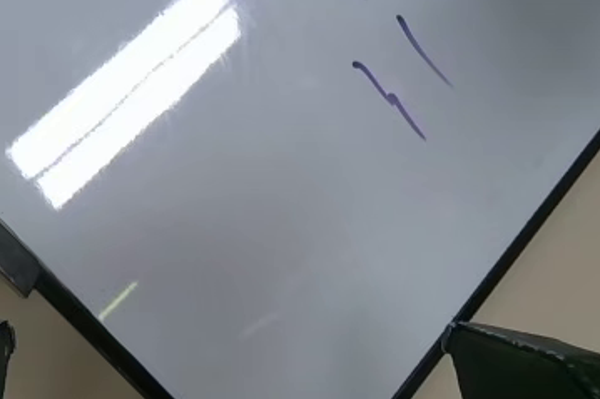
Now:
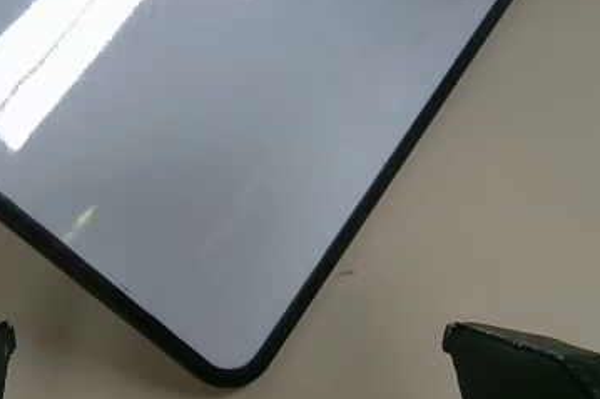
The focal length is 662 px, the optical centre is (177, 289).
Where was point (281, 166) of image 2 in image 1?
[359, 313]
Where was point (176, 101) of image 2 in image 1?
[266, 244]
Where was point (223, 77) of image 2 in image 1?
[311, 225]
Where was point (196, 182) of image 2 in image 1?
[278, 323]
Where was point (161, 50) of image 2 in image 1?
[256, 197]
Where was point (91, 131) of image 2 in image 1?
[185, 267]
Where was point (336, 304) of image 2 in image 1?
out of view
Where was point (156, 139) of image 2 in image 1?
[244, 279]
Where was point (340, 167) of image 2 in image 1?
[414, 318]
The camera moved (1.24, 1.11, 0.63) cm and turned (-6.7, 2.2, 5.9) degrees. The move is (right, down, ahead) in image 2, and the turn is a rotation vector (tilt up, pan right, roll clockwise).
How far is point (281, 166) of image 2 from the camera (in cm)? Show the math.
In image 1: (359, 313)
Lens distortion: small
With the camera's turn undone = (359, 313) rotated by (6.7, -2.2, -5.9) degrees = (330, 218)
Parallax in y = 218 - 166 = 52 px
Pixels from centre = 218 - 289 = -71 px
Depth = (focal length * move down - pixels from centre * move ahead) / parallax = (662 * 1.11 - (-71) * 0.63) / 52 = (734.82 - (-44.73)) / 52 = 779.55 / 52 = 15.0 cm
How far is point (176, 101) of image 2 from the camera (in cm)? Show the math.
In image 1: (266, 244)
Lens distortion: small
With the camera's turn undone = (266, 244) rotated by (6.7, -2.2, -5.9) degrees = (232, 158)
Parallax in y = 158 - 101 = 57 px
Pixels from centre = 158 - 289 = -131 px
Depth = (focal length * move down - pixels from centre * move ahead) / parallax = (662 * 1.11 - (-131) * 0.63) / 57 = (734.82 - (-82.53)) / 57 = 817.35 / 57 = 14.3 cm
